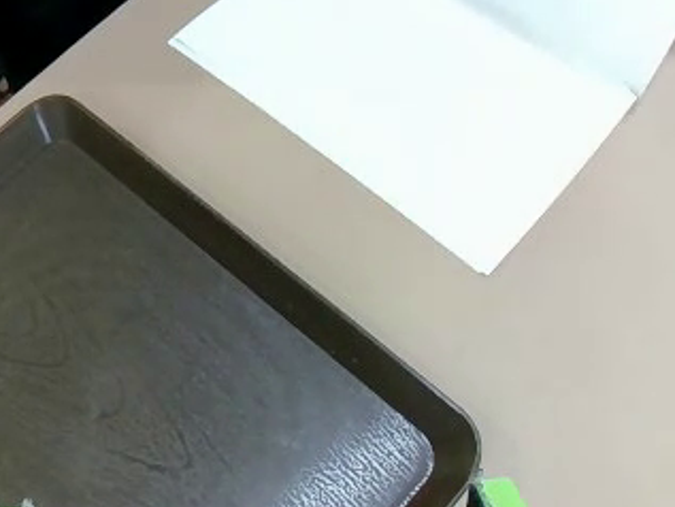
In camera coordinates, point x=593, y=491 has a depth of 448 millimetres.
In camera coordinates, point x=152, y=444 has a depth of 440 millimetres.
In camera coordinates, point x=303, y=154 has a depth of 537 millimetres.
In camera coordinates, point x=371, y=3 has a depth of 602 millimetres.
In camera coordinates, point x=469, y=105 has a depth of 563 millimetres.
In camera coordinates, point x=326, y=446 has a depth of 447 millimetres.
